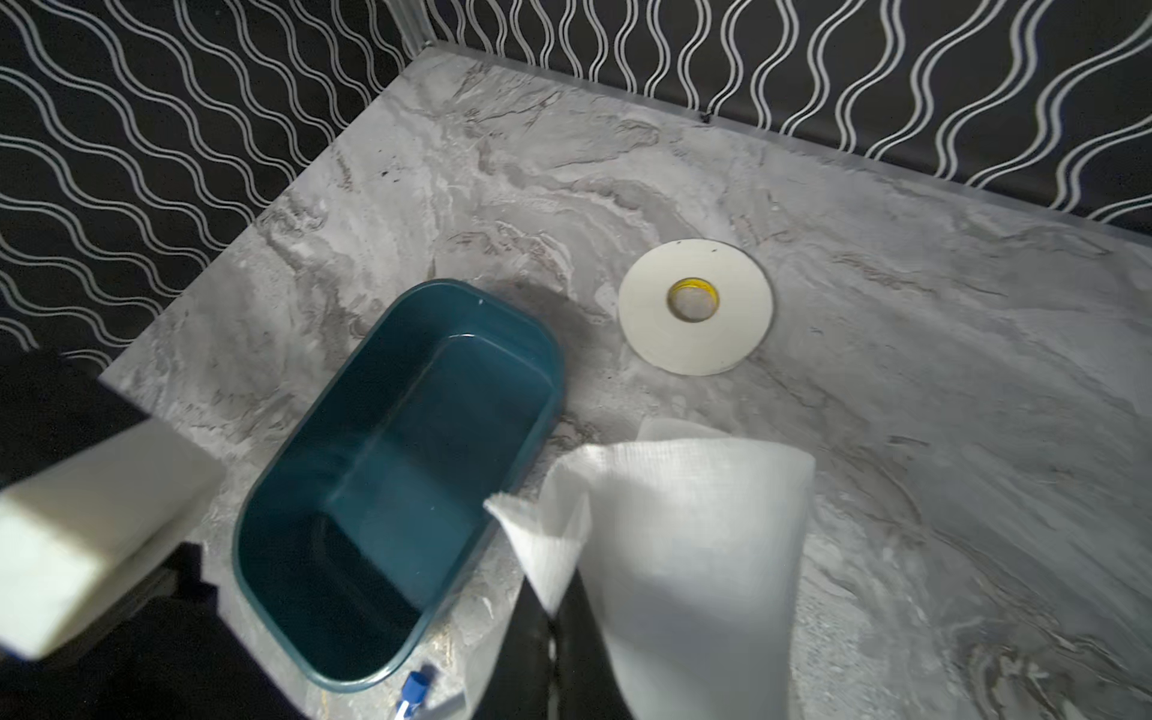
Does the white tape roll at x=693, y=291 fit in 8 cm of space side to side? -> no
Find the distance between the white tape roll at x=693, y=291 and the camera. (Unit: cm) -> The camera sees the white tape roll at x=693, y=291 at a depth of 35 cm.
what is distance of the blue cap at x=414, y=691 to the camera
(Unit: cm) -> Measured from the camera, the blue cap at x=414, y=691 is 26 cm away.
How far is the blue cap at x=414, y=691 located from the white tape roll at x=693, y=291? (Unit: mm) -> distance from the blue cap at x=414, y=691 to the white tape roll at x=693, y=291 is roughly 343 mm
